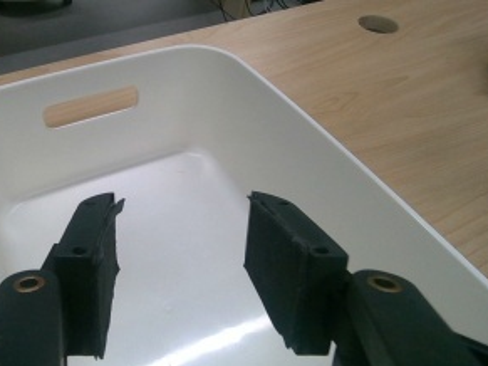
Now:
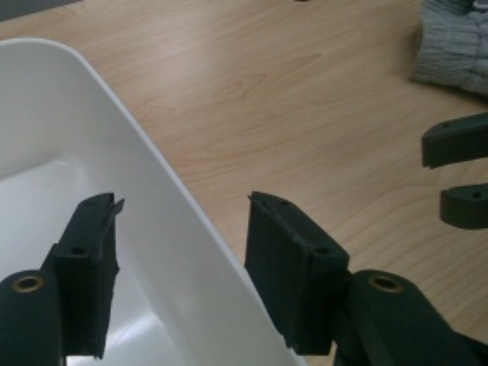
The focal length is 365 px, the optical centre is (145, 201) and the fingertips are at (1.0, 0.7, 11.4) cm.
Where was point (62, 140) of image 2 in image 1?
[196, 135]
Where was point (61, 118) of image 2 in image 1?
[199, 114]
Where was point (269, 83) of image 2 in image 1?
[363, 99]
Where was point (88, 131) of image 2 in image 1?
[224, 124]
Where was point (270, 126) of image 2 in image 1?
[369, 133]
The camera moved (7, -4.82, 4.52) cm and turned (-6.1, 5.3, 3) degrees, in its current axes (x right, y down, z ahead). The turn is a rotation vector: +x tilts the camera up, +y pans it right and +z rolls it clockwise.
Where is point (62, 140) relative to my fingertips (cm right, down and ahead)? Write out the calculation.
In image 1: (196, 135)
Lens distortion: small
With the camera's turn undone = (196, 135) rotated by (6.1, -5.3, -3) degrees = (158, 93)
Shift in x = 158 - 62 = 96 px
Pixels from centre = 158 - 145 = 13 px
Depth = (focal length · move right - pixels from centre · move ahead) / shift = (365 · 7 - 13 · 4.52) / 96 = (2555 - 58.76) / 96 = 2496.24 / 96 = 26.0 cm
Right of the camera = (x - centre x) · depth / focal length = (62 - 145) · 26.0 / 365 = -5.9 cm
Down from the camera = (y - centre y) · depth / focal length = (140 - 201) · 26.0 / 365 = -4.3 cm
Offset = (right, down, depth) - fingertips = (-5.9, -4.3, 26.0) - (1.0, 0.7, 11.4) = (-6.9, -5.0, 14.6) cm
Would closing now pinch that exact spot? no
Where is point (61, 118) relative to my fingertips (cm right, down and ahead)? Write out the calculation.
In image 1: (199, 114)
Lens distortion: small
With the camera's turn undone = (199, 114) rotated by (6.1, -5.3, -3) degrees = (160, 71)
Shift in x = 160 - 61 = 99 px
Pixels from centre = 160 - 145 = 15 px
Depth = (focal length · move right - pixels from centre · move ahead) / shift = (365 · 7 - 15 · 4.52) / 99 = (2555 - 67.8) / 99 = 2487.2 / 99 = 25.1 cm
Right of the camera = (x - centre x) · depth / focal length = (61 - 145) · 25.1 / 365 = -5.8 cm
Down from the camera = (y - centre y) · depth / focal length = (118 - 201) · 25.1 / 365 = -5.7 cm
Offset = (right, down, depth) - fingertips = (-5.8, -5.7, 25.1) - (1.0, 0.7, 11.4) = (-6.8, -6.4, 13.7) cm
Would closing now pinch that exact spot? no
